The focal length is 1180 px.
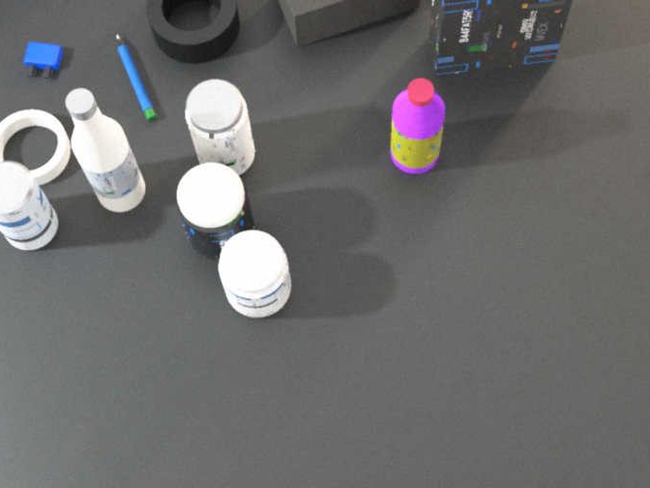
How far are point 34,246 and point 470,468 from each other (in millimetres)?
583

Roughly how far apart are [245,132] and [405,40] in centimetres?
28.1

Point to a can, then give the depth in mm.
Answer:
(16, 204), 1335 mm

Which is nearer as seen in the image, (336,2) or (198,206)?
(198,206)

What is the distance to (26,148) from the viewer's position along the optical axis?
4.910ft

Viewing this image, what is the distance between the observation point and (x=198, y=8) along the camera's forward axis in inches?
61.61

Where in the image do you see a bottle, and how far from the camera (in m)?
[417,127], 1.360 m

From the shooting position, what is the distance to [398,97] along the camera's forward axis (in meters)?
1.376

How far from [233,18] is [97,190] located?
0.287m

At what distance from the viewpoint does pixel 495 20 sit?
1.409 m

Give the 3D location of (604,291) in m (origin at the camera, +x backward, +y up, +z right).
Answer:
(-1.404, -0.057, 0.334)

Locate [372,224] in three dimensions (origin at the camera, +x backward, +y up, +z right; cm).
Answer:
(-144.5, 2.4, 5.9)

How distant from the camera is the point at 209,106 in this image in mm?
1358

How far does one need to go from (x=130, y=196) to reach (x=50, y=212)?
96mm

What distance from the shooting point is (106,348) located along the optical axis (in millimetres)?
1397

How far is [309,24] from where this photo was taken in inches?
58.98

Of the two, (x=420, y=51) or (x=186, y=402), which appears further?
(x=420, y=51)

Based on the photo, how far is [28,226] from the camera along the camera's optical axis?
1381 mm
